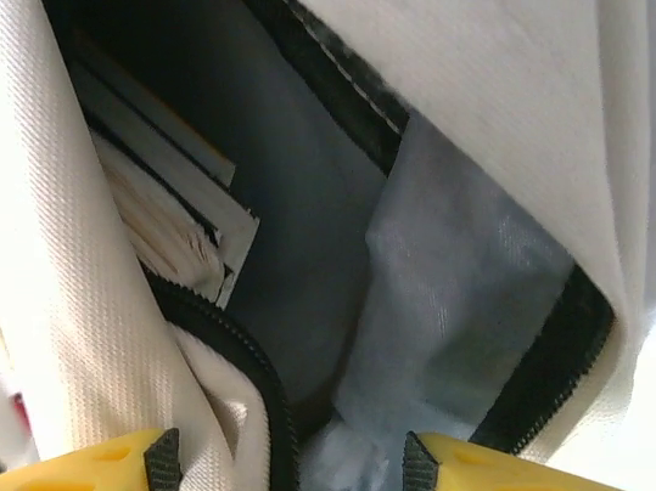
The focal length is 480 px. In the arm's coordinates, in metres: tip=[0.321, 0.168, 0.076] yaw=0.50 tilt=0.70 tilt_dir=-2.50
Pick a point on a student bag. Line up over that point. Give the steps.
Student bag: at (43, 293)
Where the gripper would land: (293, 450)
Offset right in the image ≈ -0.043 m
Offset up in the image ≈ 0.029 m
Image right, in the arm's axes = (cos(yaw), sin(yaw)) = (cos(0.50), sin(0.50)) = (0.878, 0.479)
Image up, in the arm's axes = (-sin(yaw), cos(yaw)) = (-0.479, 0.878)
Move = offset right * image right + offset up * image up = -0.043 * (0.878, 0.479) + 0.029 * (-0.479, 0.878) = (-0.052, 0.005) m
Target = tip + move = (0.321, 0.168) + (-0.052, 0.005) = (0.269, 0.173) m
Distance to move = sqrt((-0.052)^2 + 0.005^2) = 0.052 m
Lined up already (within 0.02 m)? 0.052 >= 0.02, so no
